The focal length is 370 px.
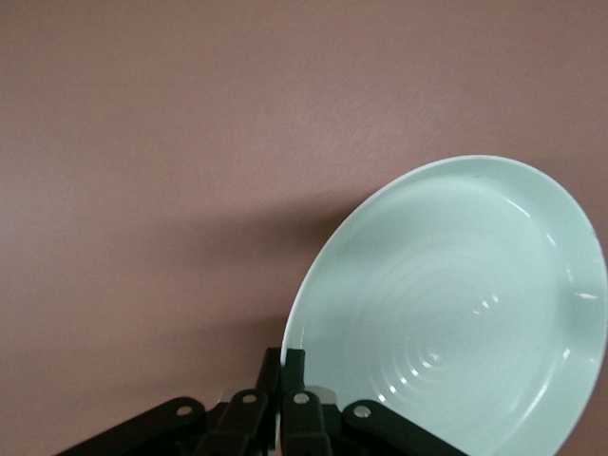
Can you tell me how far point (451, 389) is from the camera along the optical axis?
189mm

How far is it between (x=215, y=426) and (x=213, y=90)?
0.17 m

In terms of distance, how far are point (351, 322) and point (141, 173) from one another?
0.15m

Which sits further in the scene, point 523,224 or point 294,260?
point 294,260

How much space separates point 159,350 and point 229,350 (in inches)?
1.76

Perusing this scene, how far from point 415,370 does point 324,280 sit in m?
0.07

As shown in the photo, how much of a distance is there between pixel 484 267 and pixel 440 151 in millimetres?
66

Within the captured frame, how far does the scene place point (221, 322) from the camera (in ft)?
0.73

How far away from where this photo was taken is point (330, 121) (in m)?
0.20

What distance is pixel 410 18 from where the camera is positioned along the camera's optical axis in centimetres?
19.2

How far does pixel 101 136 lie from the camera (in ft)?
0.70

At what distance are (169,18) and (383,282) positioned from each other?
0.598 feet

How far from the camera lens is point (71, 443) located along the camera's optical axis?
242 millimetres

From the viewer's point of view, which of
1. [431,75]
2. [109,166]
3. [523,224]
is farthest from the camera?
[109,166]

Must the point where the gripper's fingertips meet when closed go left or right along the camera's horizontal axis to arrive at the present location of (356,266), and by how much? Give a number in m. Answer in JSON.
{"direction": "right", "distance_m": 0.033}

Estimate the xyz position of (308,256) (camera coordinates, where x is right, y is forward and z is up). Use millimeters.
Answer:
(1, 214, -14)

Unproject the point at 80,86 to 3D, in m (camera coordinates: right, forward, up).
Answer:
(-0.130, 0.210, 0.084)

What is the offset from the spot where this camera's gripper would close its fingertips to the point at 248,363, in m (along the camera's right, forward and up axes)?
(-0.026, 0.061, -0.018)

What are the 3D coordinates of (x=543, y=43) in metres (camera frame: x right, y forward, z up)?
(0.122, 0.188, 0.098)

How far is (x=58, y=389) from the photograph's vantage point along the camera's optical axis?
0.24 meters

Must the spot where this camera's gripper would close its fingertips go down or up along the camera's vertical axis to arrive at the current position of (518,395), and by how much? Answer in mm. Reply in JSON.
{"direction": "down", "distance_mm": 24}

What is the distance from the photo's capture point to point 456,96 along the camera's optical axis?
0.20 metres

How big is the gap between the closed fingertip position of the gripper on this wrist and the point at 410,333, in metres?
0.07

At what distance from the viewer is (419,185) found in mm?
160

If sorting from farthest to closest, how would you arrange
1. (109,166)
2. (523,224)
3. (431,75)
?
1. (109,166)
2. (431,75)
3. (523,224)

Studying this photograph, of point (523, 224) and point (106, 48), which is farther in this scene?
point (106, 48)
